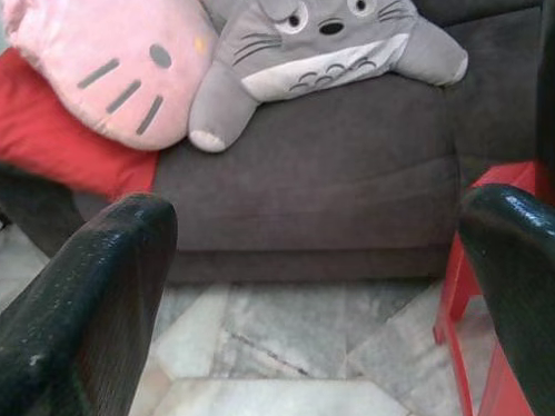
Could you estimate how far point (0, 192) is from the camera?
91.7 cm

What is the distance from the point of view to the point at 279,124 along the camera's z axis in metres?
0.783

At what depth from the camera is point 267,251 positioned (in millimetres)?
885

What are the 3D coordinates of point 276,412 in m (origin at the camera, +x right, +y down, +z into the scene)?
(-0.001, 0.385, 0.870)

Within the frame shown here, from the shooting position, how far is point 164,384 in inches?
38.28

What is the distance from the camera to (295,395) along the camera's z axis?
88.4 centimetres

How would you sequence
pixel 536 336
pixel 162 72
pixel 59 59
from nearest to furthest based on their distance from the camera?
pixel 536 336 < pixel 59 59 < pixel 162 72

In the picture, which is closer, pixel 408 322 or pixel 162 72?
pixel 162 72

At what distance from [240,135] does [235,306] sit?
1.522 ft

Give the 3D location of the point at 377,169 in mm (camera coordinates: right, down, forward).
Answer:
(161, -63, 718)

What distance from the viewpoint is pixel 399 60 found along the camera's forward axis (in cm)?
79.6

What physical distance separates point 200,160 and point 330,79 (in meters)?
0.271

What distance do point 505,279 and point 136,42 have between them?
73.1 centimetres

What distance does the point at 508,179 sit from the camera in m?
0.545

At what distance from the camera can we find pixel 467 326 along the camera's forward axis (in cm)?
82.7

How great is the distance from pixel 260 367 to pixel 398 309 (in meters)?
0.313

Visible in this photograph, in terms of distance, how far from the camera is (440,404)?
80.8 cm

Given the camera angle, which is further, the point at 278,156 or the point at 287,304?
the point at 287,304

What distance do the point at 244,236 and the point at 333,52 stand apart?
0.362m

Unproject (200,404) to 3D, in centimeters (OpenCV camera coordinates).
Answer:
(-15.2, 38.9, 91.8)

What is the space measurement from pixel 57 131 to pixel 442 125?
625 millimetres

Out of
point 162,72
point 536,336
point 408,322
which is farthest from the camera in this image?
point 408,322

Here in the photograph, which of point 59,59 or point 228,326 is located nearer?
point 59,59
